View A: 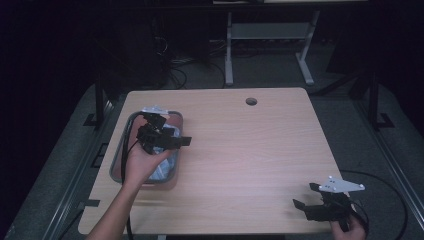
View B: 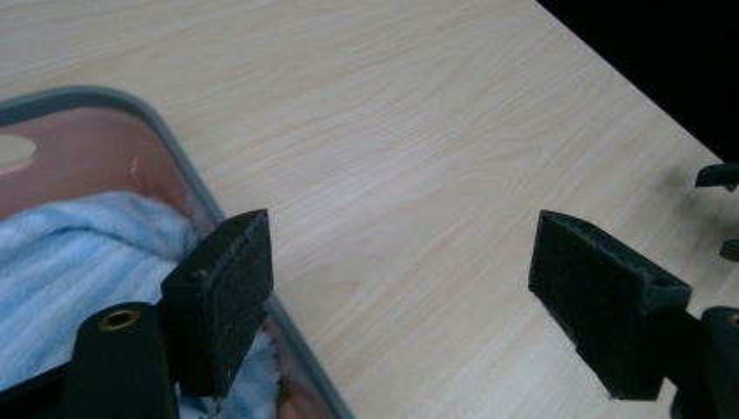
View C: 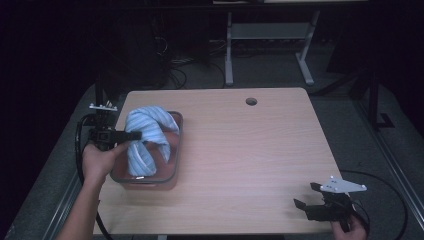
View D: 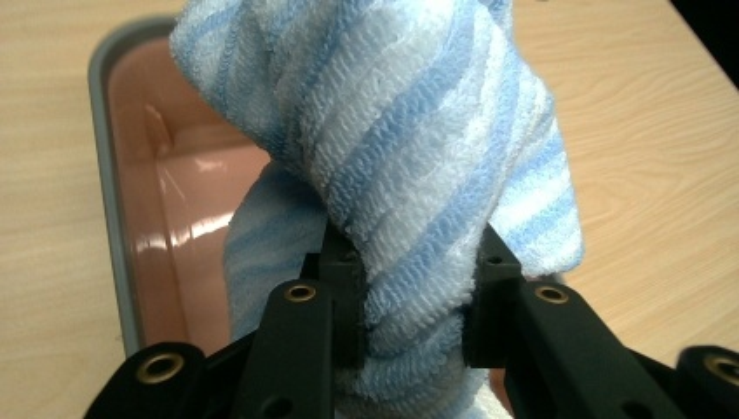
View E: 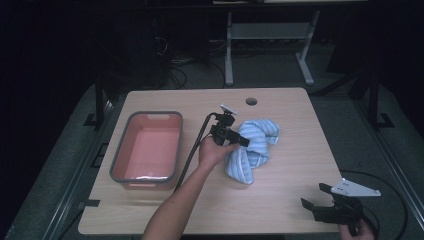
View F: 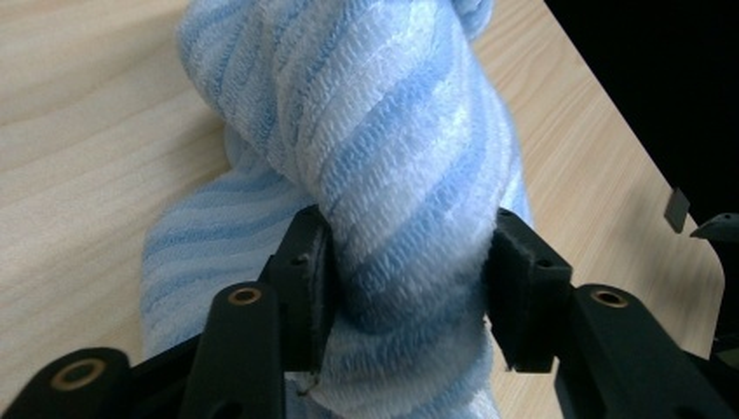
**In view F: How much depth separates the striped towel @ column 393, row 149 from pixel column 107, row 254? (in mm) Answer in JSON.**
{"estimate_mm": 49}

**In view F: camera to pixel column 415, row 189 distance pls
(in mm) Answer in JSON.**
{"estimate_mm": 80}

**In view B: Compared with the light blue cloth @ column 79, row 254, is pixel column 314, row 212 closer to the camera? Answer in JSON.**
{"estimate": false}

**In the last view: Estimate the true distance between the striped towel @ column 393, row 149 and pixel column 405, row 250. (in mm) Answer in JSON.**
{"estimate_mm": 22}

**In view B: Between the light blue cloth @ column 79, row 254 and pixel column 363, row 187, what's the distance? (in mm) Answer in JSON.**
{"estimate_mm": 189}

